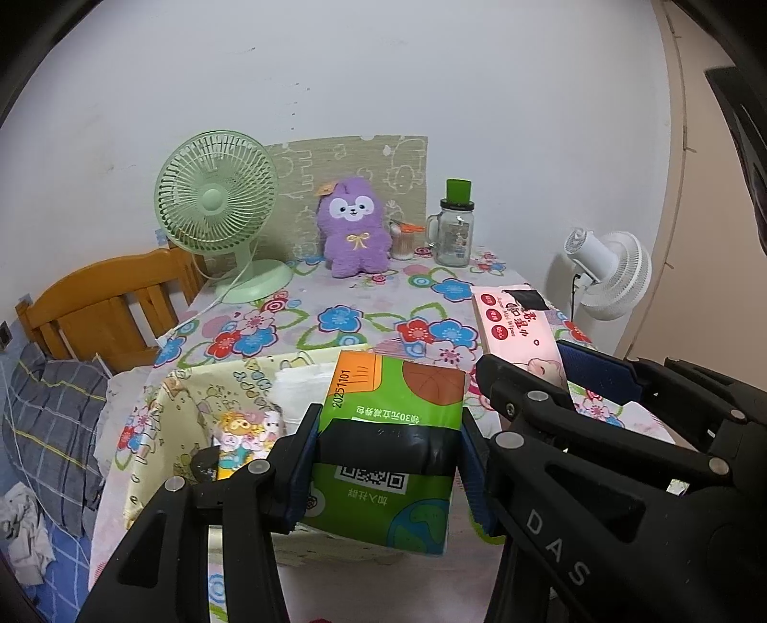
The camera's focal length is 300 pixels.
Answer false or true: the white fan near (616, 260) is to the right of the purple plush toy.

true

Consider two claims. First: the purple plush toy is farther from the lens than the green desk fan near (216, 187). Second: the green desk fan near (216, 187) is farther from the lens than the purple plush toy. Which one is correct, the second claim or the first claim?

the first claim

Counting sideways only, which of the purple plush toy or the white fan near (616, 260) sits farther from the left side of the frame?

the white fan

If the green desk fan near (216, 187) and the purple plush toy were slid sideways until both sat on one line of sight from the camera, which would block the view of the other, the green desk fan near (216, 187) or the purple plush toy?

the green desk fan

